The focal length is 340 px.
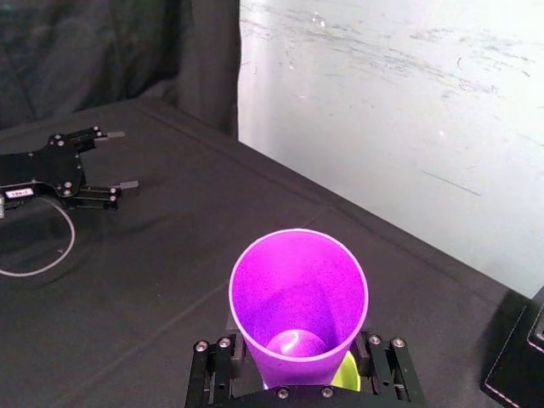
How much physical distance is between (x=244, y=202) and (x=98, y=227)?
0.21 m

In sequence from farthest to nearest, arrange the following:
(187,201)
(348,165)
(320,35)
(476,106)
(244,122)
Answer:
1. (244,122)
2. (348,165)
3. (320,35)
4. (476,106)
5. (187,201)

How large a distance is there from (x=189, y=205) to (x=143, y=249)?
0.338 ft

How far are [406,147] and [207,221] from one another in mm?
464

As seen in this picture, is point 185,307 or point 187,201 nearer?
point 185,307

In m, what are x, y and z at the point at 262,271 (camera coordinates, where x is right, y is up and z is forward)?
(-0.007, -0.032, 0.174)

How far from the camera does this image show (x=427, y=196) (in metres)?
0.72

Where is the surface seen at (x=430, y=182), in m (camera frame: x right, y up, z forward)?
(0.327, 0.057, 0.702)

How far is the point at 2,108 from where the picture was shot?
2.197ft

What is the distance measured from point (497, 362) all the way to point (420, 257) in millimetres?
153

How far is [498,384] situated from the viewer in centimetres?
29.4

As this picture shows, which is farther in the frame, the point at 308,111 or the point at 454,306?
the point at 308,111

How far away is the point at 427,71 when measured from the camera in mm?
614

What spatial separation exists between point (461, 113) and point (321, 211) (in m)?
0.34

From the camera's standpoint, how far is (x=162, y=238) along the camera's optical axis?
0.45m

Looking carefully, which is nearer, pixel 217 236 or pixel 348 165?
pixel 217 236

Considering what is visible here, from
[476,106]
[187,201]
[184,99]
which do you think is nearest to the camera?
[187,201]

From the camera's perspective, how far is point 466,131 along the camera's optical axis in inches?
24.00

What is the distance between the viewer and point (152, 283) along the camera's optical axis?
38.9 centimetres

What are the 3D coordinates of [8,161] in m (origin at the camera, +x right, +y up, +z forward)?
(-0.268, 0.048, 0.333)

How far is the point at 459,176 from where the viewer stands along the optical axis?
2.141 ft

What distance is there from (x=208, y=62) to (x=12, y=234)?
1.941 ft

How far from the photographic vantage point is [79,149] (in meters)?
0.38
